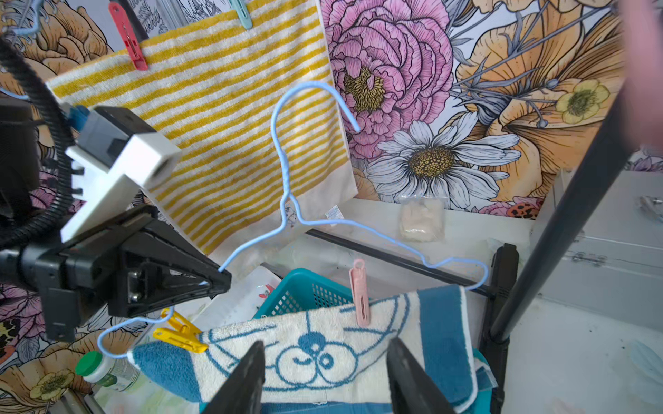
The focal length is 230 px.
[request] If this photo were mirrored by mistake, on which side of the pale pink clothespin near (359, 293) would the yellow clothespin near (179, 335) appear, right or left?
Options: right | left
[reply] right
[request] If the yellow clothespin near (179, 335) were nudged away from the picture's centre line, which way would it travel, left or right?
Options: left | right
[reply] left
